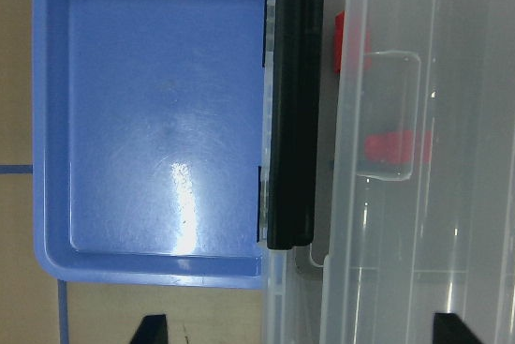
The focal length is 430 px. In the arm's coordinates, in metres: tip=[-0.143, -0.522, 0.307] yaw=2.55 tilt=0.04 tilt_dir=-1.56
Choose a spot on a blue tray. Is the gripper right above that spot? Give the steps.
Blue tray: at (149, 37)
Where the gripper would land: (292, 233)
Offset right in the image ≈ -0.144 m
Offset up in the image ≈ 0.166 m
Image right, in the arm's axes = (cos(yaw), sin(yaw)) = (cos(2.55), sin(2.55)) = (-0.830, 0.558)
Image up, in the arm's axes = (-sin(yaw), cos(yaw)) = (-0.558, -0.830)
Move = offset right * image right + offset up * image up = -0.144 * (-0.830, 0.558) + 0.166 * (-0.558, -0.830) = (0.027, -0.218) m
New position = tip + move = (-0.143, -0.522) + (0.027, -0.218) = (-0.116, -0.740) m
Length of the move = sqrt(0.027^2 + (-0.218)^2) = 0.220 m
Lined up (within 0.02 m)? 0.220 >= 0.02, so no
